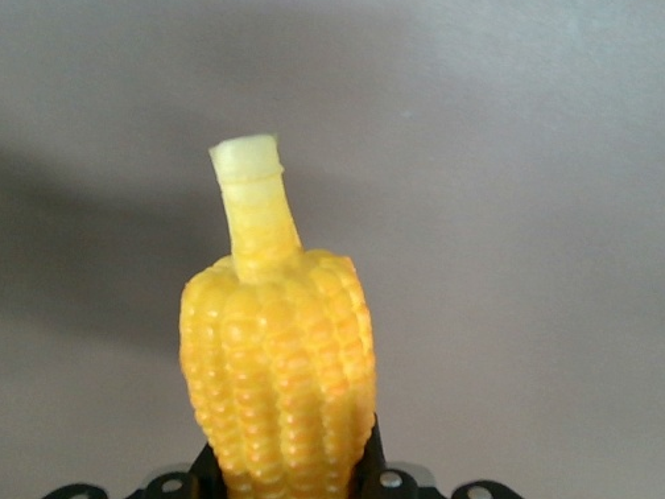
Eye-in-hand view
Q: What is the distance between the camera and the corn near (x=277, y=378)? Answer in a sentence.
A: Along the camera's viewing axis, the corn near (x=277, y=378) is 11.0 centimetres out.
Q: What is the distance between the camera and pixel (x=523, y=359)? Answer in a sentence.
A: Along the camera's viewing axis, pixel (x=523, y=359) is 36.5 centimetres out.
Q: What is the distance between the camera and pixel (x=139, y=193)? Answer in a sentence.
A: Along the camera's viewing axis, pixel (x=139, y=193) is 34.6 centimetres out.
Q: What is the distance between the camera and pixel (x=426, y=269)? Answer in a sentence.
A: Along the camera's viewing axis, pixel (x=426, y=269) is 34.5 centimetres out.
